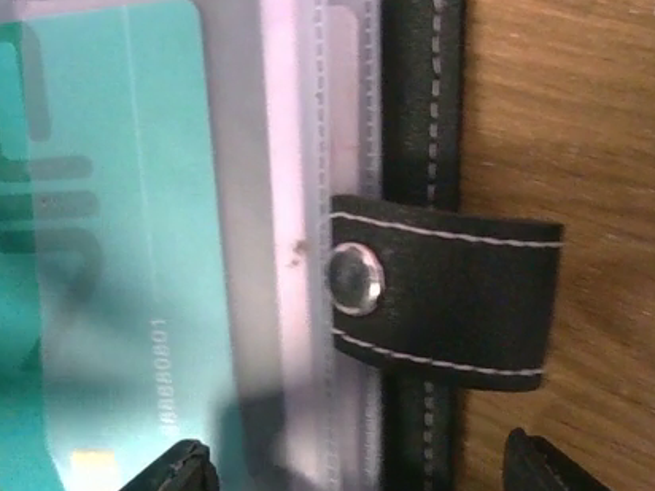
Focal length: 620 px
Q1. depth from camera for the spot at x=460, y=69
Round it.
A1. 9 centimeters or so.

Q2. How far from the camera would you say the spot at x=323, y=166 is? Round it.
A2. Around 9 centimeters.

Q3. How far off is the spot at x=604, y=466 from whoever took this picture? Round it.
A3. 9 centimeters or so.

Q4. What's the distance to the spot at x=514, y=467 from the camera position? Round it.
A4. Roughly 9 centimeters.

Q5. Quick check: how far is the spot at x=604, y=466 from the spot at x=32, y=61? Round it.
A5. Around 11 centimeters.

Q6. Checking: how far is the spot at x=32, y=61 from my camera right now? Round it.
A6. About 10 centimeters from the camera.

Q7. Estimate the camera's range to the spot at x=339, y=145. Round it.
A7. The camera is 8 centimeters from the spot at x=339, y=145.

